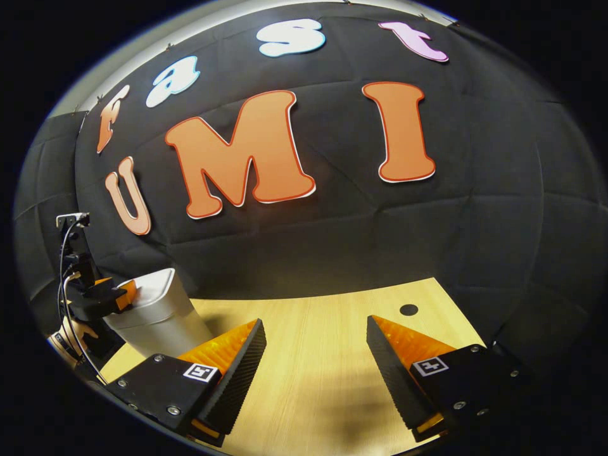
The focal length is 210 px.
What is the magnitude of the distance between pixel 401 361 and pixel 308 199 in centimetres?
42.3

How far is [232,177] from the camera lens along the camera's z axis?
0.451m

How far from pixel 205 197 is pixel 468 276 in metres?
0.873

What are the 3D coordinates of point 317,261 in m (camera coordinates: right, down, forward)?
(0.036, 0.103, 0.538)

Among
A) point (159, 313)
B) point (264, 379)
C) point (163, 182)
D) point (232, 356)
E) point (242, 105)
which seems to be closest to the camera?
point (232, 356)

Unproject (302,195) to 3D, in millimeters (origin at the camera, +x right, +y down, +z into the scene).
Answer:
(-4, -84, 460)

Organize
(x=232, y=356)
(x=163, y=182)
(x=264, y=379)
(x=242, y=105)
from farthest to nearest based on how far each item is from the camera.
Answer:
(x=163, y=182)
(x=242, y=105)
(x=264, y=379)
(x=232, y=356)

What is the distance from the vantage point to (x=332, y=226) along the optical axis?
19.35 inches

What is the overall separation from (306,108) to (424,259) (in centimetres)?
55.1

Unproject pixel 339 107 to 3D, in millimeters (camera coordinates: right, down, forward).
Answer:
(75, -303, 374)

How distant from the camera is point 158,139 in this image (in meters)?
0.420

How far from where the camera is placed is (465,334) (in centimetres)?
29.6

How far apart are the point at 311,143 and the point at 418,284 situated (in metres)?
0.541

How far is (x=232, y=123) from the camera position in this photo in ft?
1.312

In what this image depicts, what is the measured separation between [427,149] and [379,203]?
20.2 cm

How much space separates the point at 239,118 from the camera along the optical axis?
39.1cm

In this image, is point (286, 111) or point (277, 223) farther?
point (277, 223)

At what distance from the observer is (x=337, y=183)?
447 mm

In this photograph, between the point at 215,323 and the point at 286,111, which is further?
the point at 215,323

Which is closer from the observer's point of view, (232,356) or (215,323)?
(232,356)

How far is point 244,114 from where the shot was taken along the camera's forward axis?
388 millimetres

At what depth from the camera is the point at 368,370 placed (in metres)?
0.304

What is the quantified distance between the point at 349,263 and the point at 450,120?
0.527 meters
